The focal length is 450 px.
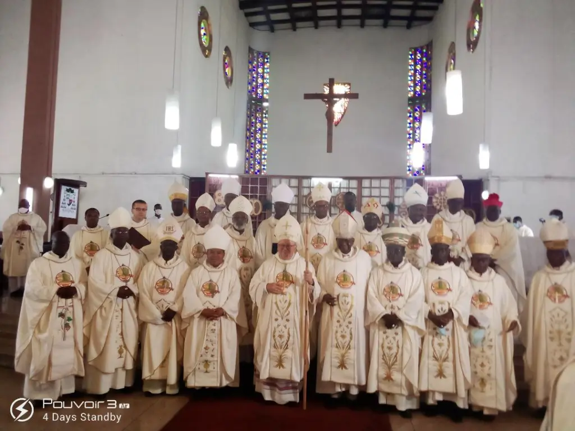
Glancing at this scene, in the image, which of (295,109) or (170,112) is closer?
(170,112)

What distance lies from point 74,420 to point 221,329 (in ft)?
5.44

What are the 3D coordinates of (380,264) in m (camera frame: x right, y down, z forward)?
(1.12, 0.59, 5.46)

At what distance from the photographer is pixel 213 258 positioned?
5.16 m

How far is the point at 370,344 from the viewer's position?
16.0ft

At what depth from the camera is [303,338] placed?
5.00m

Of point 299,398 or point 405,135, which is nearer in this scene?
point 299,398

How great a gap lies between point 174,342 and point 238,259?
4.60 ft

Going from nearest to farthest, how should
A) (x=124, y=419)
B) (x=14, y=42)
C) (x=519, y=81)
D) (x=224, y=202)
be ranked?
1. (x=124, y=419)
2. (x=224, y=202)
3. (x=519, y=81)
4. (x=14, y=42)

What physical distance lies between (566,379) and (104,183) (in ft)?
39.6

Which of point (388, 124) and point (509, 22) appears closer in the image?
point (509, 22)

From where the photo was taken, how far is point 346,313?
16.4 feet

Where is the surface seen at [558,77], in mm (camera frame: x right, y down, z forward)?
(6239, -3175, 10422)

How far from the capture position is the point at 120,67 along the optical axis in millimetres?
12219

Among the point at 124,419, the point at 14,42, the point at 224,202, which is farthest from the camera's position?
the point at 14,42

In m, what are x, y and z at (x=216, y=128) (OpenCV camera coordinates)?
(-1.70, -2.08, 10.86)

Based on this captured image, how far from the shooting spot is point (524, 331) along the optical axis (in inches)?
206

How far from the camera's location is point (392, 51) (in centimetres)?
1705

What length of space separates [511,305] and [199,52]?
1103 centimetres

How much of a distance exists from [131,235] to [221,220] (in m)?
1.33

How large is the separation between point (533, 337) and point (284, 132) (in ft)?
44.0

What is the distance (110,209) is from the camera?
12.0m

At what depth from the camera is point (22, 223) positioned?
332 inches
